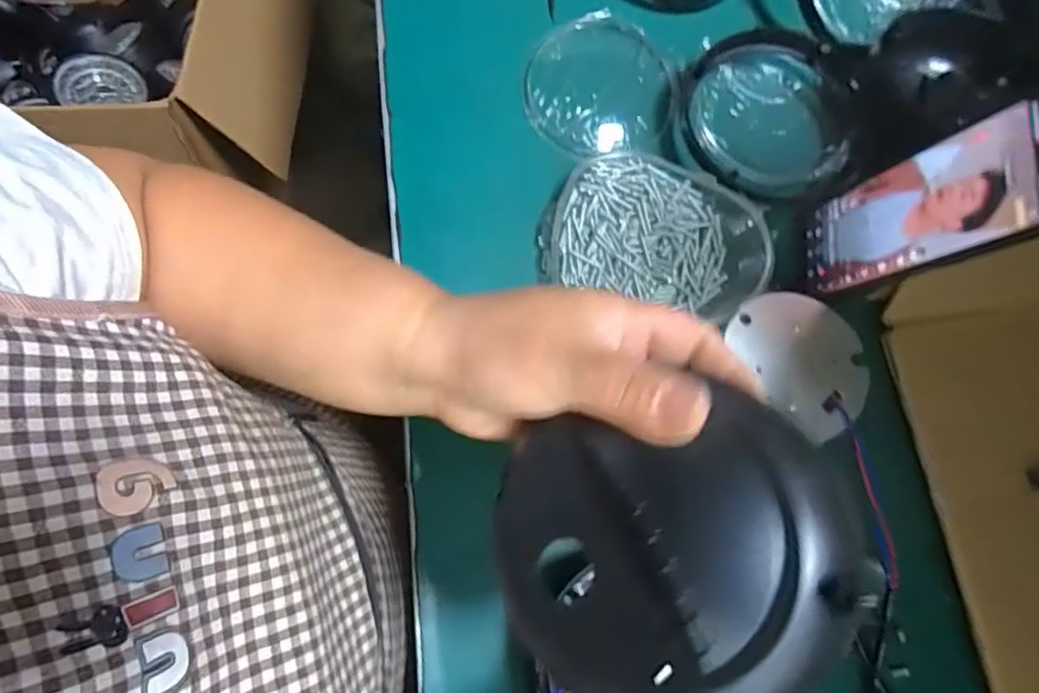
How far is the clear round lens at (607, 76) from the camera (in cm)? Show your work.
Endpoints: (522, 86), (674, 86)
True span: about 11.9 cm
Apparent span = 674 - 522 = 152 px
Focal length: about 610 px
Depth = focal length * true span / apparent span = 610 * 11.9 / 152 = 47.8 cm
